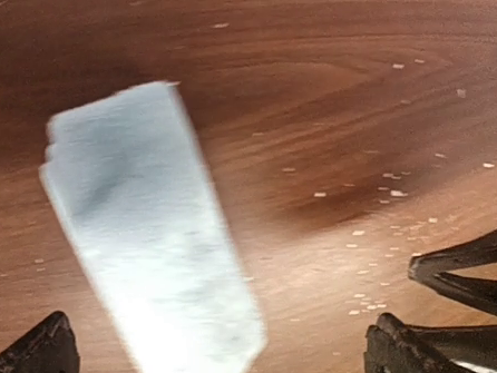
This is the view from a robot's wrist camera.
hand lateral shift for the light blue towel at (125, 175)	left 4 centimeters
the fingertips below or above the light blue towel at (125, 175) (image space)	below
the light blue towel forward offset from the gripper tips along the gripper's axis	8 centimeters
